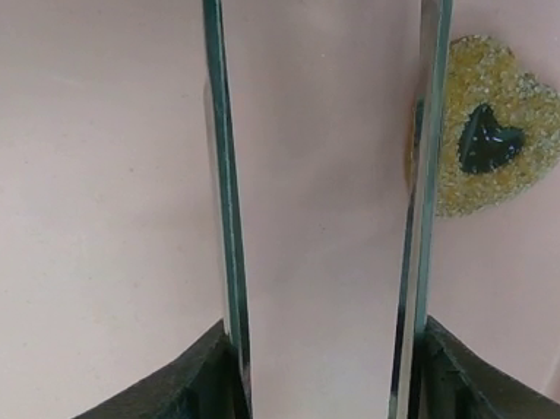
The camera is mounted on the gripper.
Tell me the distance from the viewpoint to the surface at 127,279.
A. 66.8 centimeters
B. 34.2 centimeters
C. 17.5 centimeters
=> C.
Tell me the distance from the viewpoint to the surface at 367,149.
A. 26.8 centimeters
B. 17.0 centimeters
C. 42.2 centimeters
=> B.
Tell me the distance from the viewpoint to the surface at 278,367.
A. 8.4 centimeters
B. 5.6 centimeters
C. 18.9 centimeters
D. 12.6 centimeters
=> C.
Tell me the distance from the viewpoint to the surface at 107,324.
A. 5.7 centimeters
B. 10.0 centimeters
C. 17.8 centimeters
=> C.
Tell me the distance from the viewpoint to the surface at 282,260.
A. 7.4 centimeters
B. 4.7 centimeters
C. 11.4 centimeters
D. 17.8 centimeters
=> D.
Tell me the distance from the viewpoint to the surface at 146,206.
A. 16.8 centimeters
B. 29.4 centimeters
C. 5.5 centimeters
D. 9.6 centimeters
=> A.
